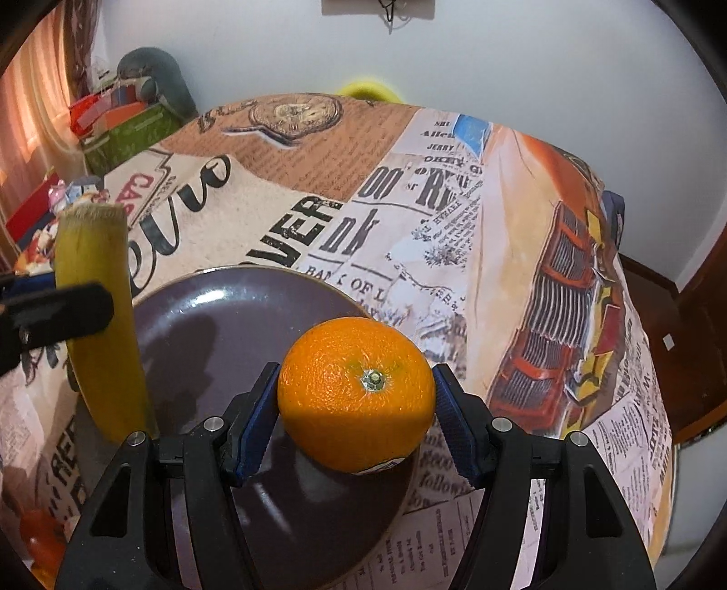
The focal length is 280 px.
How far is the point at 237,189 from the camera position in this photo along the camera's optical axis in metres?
0.25

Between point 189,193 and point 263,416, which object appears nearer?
point 263,416

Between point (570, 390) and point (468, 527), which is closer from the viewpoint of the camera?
point (468, 527)

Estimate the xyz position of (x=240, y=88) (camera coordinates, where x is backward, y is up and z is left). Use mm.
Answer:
(-923, 962, 522)

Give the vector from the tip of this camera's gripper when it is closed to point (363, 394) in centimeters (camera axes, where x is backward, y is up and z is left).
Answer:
(4.3, 0.7, -0.2)

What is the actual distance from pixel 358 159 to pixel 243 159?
12.8cm

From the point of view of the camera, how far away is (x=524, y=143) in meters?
0.27

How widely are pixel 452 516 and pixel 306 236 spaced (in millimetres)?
215

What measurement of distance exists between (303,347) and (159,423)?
4.14 inches

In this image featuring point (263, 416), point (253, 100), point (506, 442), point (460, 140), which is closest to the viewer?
point (506, 442)

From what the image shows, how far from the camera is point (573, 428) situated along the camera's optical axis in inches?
4.58

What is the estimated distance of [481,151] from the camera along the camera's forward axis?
0.26 meters

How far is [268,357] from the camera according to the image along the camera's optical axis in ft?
0.48

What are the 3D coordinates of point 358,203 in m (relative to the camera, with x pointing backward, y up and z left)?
(-0.243, 0.088, -0.003)

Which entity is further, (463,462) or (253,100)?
(253,100)

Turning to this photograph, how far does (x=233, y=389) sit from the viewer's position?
13.6 centimetres

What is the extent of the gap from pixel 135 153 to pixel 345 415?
58.04 inches

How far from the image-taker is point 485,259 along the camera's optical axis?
0.621ft

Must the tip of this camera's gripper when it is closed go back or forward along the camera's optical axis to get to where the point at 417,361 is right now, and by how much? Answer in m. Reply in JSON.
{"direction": "back", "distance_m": 0.029}

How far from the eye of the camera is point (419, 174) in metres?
0.26

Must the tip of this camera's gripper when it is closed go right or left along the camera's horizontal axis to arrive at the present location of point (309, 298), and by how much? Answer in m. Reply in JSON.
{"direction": "left", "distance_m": 0.028}

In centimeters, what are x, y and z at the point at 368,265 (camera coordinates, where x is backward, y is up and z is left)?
(-19.8, 2.5, -0.9)

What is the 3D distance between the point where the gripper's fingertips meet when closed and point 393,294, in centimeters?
7.2

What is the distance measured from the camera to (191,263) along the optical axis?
203 millimetres

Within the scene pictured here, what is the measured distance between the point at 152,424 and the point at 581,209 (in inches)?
15.96

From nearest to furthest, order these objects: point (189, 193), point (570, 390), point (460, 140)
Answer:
point (570, 390) → point (189, 193) → point (460, 140)

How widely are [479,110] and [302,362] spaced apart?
45.02 inches
